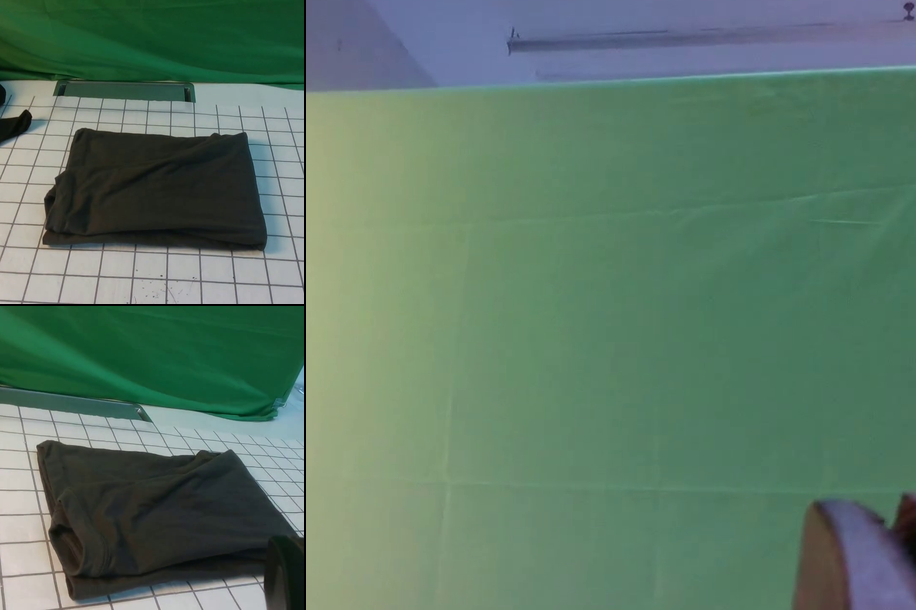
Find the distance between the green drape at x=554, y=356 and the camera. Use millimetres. It's 784 millimeters away.
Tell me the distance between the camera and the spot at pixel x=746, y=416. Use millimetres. 729 millimeters or so.
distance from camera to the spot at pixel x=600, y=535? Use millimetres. The depth is 732 millimeters.
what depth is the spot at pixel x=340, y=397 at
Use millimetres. Around 825 millimeters.
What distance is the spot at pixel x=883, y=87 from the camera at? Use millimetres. That's 774 millimeters.
